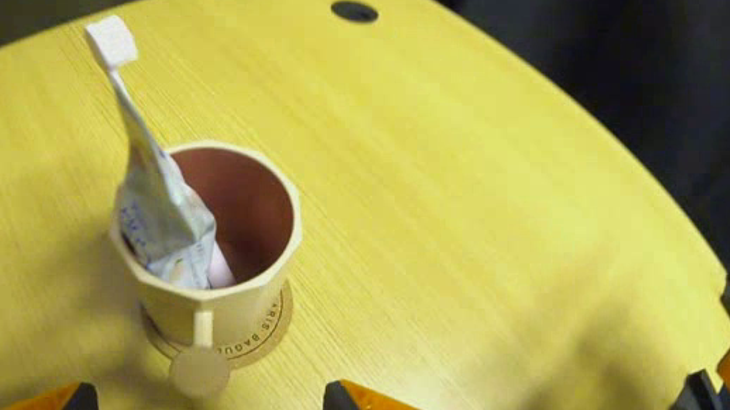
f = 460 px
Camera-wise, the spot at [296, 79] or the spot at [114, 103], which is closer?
the spot at [114, 103]

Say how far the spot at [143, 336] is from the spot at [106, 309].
1.1 inches

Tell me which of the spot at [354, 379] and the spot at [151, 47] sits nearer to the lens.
the spot at [354, 379]

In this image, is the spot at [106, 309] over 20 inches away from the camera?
no

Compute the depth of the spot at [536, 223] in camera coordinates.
13.9 inches

